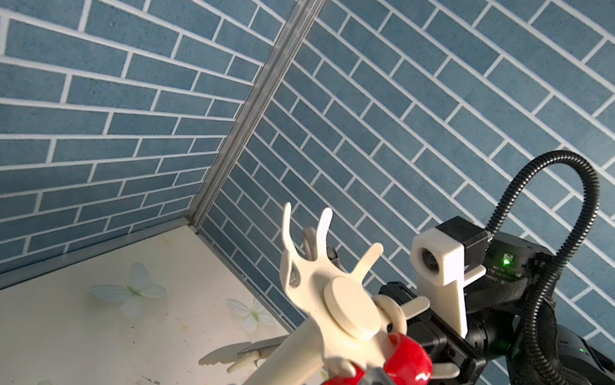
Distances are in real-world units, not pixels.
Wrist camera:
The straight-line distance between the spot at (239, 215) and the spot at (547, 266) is sixty-one centimetres.
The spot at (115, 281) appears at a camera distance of fifty-one centimetres.
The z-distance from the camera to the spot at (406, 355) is twelve centimetres.
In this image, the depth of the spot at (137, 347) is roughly forty-five centimetres.
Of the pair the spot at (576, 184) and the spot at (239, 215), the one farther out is the spot at (239, 215).
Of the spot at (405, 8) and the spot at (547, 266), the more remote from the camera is the spot at (405, 8).
